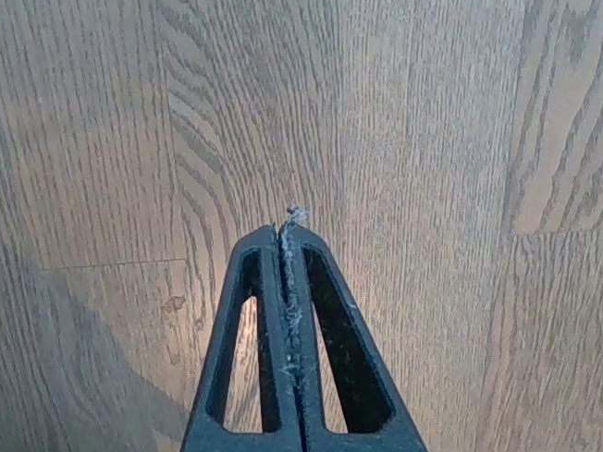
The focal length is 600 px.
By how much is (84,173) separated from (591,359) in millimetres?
452

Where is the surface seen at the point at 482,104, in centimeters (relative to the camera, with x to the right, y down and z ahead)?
(12.7, -8.6, 45.4)

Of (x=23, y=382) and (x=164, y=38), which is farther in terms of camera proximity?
(x=23, y=382)

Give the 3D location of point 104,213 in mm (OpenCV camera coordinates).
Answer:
(-155, -9, 455)

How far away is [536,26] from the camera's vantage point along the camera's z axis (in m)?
0.440

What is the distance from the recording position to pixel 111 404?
20.21 inches

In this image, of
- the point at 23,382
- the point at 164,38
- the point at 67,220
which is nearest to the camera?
the point at 164,38

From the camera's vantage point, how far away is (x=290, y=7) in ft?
1.375

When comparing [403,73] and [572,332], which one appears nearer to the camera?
[403,73]

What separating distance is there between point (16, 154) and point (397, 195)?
29.1cm

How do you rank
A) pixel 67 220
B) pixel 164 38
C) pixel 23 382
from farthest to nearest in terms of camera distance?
pixel 23 382
pixel 67 220
pixel 164 38

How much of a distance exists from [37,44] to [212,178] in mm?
155

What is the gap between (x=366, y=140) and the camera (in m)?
0.454

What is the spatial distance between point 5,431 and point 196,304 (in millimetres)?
226

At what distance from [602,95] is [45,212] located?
42.2 cm

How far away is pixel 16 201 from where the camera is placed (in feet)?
1.456

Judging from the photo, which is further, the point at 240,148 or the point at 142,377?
the point at 142,377

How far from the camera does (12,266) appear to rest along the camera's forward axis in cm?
46.1

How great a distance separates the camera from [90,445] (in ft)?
1.726

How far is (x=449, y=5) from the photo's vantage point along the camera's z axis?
429mm

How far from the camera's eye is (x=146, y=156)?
44.3cm

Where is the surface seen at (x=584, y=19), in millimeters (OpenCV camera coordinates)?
(190, -139, 443)

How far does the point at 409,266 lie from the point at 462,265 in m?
0.043
